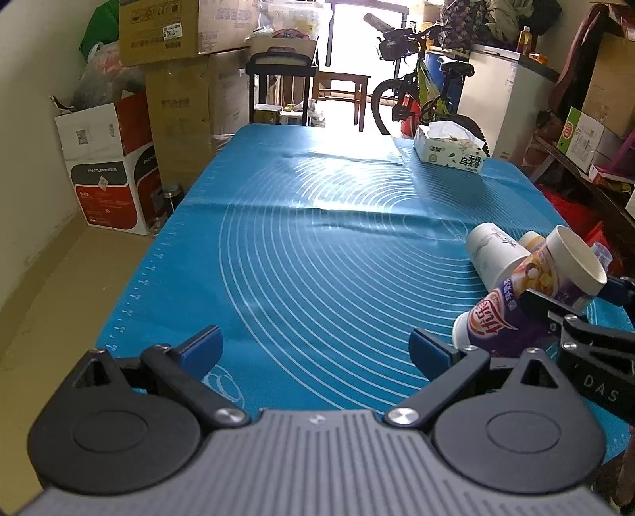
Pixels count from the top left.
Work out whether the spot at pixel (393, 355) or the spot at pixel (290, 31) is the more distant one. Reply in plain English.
Farther: the spot at pixel (290, 31)
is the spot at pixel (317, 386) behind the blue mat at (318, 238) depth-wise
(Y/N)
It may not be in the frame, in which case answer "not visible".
N
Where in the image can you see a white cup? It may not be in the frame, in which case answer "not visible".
(496, 254)
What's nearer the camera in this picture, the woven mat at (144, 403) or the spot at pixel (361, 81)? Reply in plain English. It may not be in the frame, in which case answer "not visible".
not visible
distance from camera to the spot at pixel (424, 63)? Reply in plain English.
45.9 inches, roughly.
